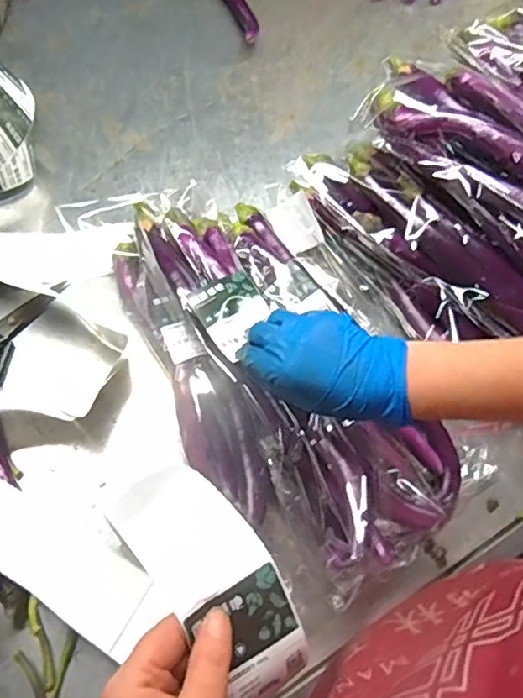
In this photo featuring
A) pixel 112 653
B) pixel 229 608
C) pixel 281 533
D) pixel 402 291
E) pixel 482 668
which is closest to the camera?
pixel 482 668

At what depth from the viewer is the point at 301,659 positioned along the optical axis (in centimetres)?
33.2

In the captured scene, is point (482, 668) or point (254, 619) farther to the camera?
point (254, 619)

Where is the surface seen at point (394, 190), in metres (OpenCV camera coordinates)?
(0.131, -0.158, 0.574)

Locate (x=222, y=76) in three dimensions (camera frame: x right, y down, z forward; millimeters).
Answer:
(-54, -367, 756)

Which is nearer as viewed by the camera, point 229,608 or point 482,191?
point 229,608

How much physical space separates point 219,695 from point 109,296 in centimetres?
41.5

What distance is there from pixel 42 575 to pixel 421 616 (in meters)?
0.277

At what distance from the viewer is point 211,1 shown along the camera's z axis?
0.817m

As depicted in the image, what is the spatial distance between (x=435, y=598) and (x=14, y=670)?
32.9 centimetres

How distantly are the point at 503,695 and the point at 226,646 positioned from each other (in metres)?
0.128

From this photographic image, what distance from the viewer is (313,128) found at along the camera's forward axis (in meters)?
0.742

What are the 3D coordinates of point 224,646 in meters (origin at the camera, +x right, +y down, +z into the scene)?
(-0.019, 0.151, 0.299)

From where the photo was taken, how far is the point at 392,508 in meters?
0.479

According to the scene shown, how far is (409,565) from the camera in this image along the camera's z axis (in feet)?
1.696

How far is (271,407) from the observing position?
18.66 inches

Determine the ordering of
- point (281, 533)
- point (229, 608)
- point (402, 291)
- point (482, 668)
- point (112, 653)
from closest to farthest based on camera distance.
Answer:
point (482, 668) < point (229, 608) < point (112, 653) < point (281, 533) < point (402, 291)

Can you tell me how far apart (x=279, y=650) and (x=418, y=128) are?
1.505ft

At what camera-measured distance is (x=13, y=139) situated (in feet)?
1.948

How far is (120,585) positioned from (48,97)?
58.0cm

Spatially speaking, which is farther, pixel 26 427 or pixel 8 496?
pixel 26 427

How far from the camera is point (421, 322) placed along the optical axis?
598mm

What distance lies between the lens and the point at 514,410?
399 mm
